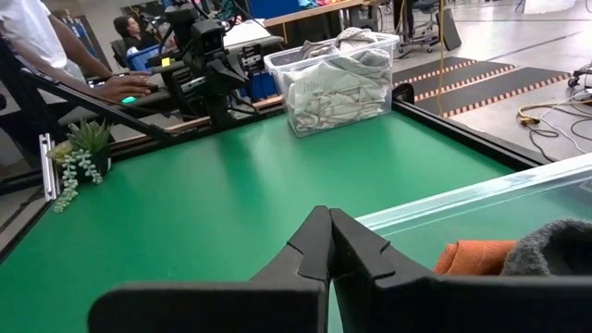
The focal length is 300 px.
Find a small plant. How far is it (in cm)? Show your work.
Pixel: (72, 153)
Edges: (69, 205), (82, 122)
Span in the image = sqrt((82 - 69)^2 + (205 - 122)^2) = 84 px
Physical span ≈ 17.6 cm
Distance = focal length * physical span / span in the image = 300 * 17.6 / 84 = 62.9 cm
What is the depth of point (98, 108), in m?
0.647
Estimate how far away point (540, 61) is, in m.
3.252
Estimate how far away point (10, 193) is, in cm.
67.1
